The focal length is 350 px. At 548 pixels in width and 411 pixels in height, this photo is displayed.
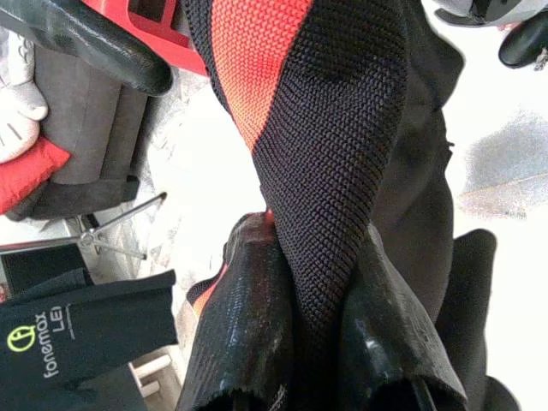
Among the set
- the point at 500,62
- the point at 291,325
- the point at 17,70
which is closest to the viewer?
the point at 291,325

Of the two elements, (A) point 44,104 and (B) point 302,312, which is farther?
(A) point 44,104

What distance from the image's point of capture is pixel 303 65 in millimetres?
60

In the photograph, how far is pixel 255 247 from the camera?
68mm

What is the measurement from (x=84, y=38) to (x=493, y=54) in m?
0.727

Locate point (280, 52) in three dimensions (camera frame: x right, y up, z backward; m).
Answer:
(0.001, 0.027, -0.060)

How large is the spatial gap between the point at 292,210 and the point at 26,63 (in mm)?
1492

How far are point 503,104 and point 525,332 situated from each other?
0.436m

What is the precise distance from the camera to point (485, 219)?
68.6 cm

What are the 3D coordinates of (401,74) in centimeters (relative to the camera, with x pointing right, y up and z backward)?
(2.2, 2.3, -6.0)

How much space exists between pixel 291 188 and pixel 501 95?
0.747 meters

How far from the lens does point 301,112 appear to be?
61 millimetres

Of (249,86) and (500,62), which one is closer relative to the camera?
(249,86)

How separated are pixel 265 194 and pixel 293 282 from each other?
18 millimetres

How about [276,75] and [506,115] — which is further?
[506,115]

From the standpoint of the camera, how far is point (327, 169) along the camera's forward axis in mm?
60

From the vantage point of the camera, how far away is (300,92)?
0.061 metres

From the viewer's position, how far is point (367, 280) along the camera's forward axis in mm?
60

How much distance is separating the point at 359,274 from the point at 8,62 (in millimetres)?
1504

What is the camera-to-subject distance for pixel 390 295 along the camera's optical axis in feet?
0.185

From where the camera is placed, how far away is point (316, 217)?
2.39 inches

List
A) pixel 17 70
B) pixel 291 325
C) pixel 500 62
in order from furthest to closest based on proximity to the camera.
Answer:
pixel 17 70
pixel 500 62
pixel 291 325

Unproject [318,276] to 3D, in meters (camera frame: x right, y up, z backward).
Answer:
(0.007, -0.013, -0.061)
